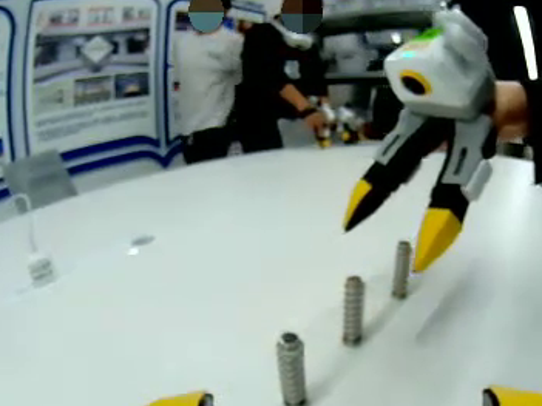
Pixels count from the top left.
Of the spot at <462, 16> and the spot at <67, 295>, which lies nearer to the camera?
the spot at <462, 16>

ok so the spot at <351, 139> and the spot at <411, 76>, which one is further away from the camera in this shot
the spot at <351, 139>

How far does the camera sit from the spot at <482, 43>?
187mm

depth from camera for the spot at <203, 348>
242mm

how far is the spot at <482, 43> from the spot at <462, 16> in real life
26mm

What's the distance to the spot at <368, 11> from the camera position?
2227mm

